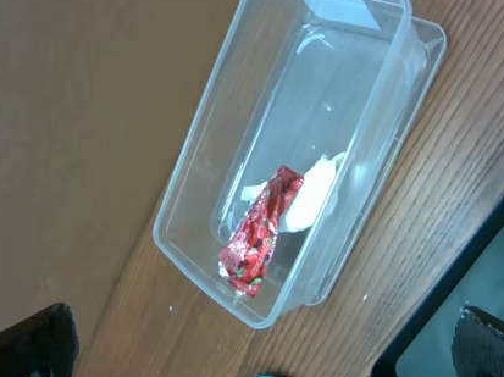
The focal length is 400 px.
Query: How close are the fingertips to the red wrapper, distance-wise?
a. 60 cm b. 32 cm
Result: b. 32 cm
